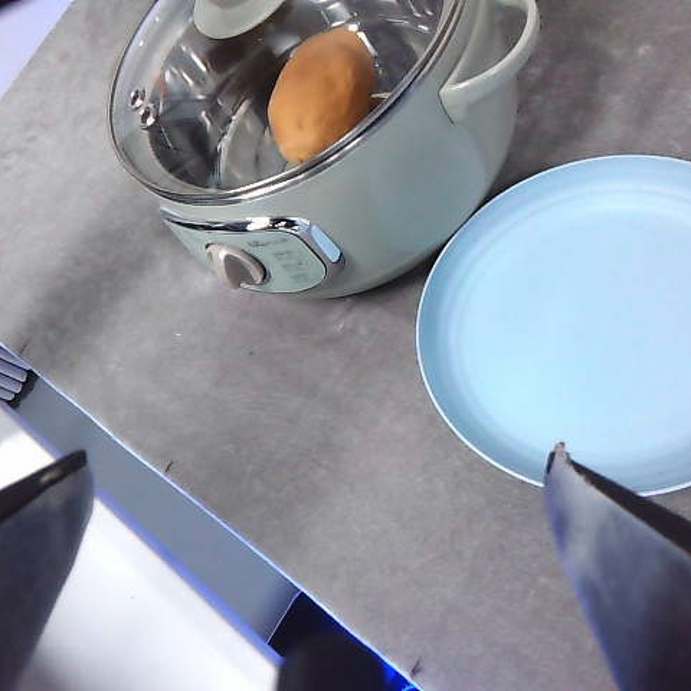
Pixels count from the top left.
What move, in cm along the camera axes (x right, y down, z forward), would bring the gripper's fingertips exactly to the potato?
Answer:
(0.0, -18.0, 27.3)
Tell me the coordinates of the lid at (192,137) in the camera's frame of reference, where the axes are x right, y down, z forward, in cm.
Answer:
(-9.1, -14.6, 46.1)
